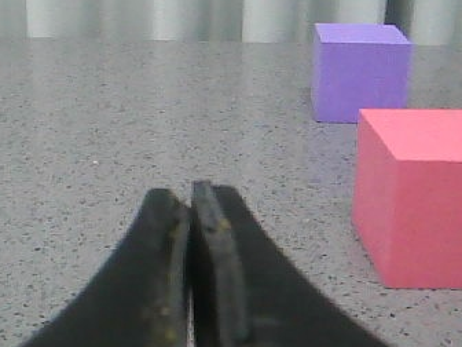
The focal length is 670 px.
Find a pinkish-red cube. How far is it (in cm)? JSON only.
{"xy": [448, 183], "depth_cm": 27.8}
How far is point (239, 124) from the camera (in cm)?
48.0
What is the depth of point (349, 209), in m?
0.359
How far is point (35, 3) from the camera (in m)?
0.710
